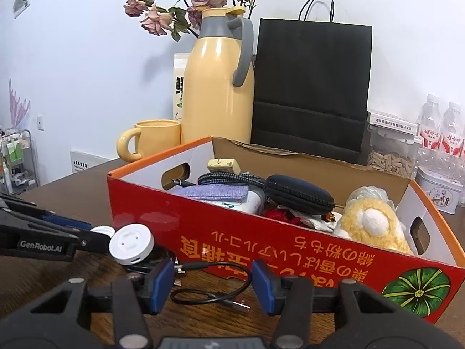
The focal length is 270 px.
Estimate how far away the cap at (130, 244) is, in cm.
23.5
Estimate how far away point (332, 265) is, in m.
0.17
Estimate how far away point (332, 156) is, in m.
0.50
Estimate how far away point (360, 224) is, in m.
0.19
